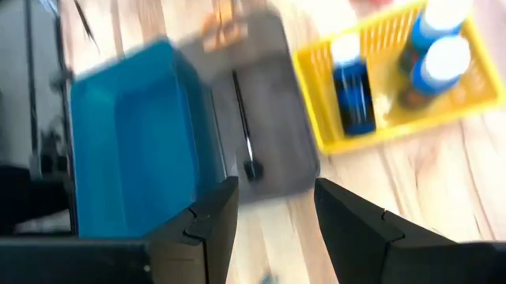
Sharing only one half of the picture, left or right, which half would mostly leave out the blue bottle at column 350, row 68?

Left

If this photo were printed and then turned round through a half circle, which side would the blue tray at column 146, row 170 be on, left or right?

Right

